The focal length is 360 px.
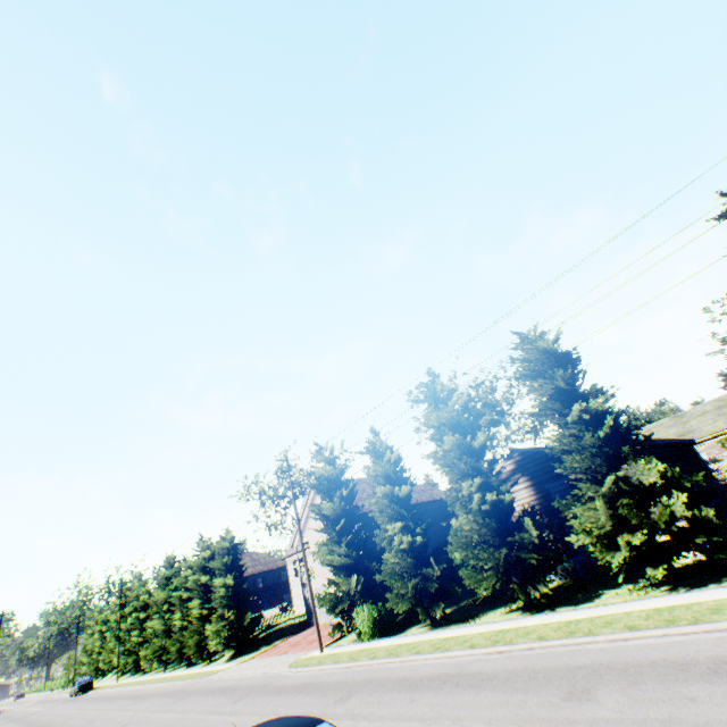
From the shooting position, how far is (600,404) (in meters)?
14.0

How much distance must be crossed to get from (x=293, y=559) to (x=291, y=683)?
29288 mm

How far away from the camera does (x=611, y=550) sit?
12977 mm

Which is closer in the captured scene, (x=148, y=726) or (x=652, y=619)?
(x=652, y=619)

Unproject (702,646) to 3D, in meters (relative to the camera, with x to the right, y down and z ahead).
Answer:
(7.25, 6.06, 7.77)

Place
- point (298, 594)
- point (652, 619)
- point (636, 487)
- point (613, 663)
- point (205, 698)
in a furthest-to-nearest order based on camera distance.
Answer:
1. point (298, 594)
2. point (205, 698)
3. point (636, 487)
4. point (652, 619)
5. point (613, 663)

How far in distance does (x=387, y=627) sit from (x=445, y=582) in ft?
15.7

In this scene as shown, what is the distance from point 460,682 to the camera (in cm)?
1015

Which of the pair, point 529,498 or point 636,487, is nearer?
point 636,487

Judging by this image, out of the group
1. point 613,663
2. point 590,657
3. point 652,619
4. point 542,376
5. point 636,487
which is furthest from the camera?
point 542,376

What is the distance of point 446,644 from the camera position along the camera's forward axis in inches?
548

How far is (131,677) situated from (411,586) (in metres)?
51.8

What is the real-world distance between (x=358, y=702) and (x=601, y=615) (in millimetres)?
8074

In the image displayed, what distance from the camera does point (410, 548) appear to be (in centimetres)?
2025

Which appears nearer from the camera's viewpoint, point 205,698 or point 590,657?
point 590,657

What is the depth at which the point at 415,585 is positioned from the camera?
61.3 ft

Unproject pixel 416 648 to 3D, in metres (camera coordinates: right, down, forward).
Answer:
(2.17, 11.67, 14.91)

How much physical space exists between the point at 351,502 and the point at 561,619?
15.1 meters

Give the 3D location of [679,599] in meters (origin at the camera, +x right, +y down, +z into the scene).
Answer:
(9.27, 6.91, 10.66)

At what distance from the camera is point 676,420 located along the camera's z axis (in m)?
26.1

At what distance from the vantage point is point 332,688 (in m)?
13.5

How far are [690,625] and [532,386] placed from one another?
8.54 metres

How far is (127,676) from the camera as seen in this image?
1978 inches
